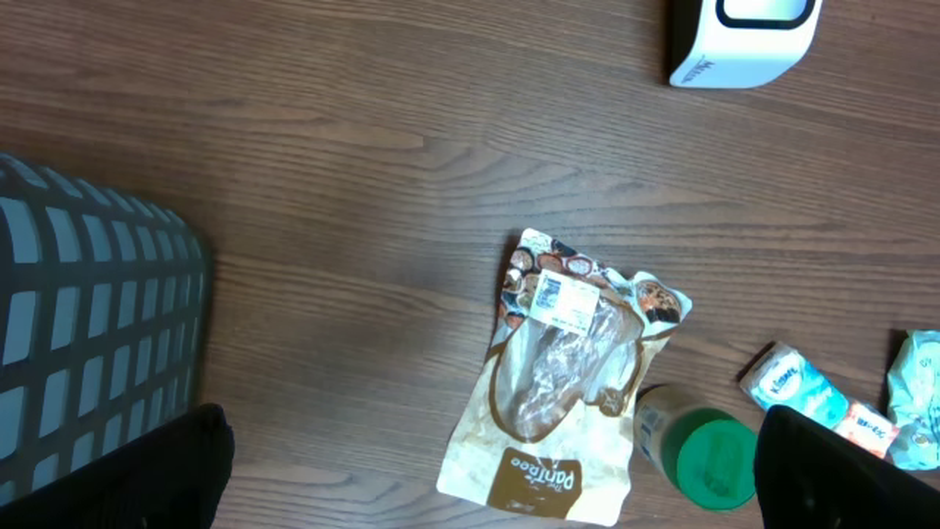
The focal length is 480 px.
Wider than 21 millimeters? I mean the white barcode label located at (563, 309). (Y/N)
Y

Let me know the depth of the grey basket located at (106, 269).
It's roughly 0.220 meters from the lens.

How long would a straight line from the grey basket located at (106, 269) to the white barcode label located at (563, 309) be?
It comes to 0.284 meters.

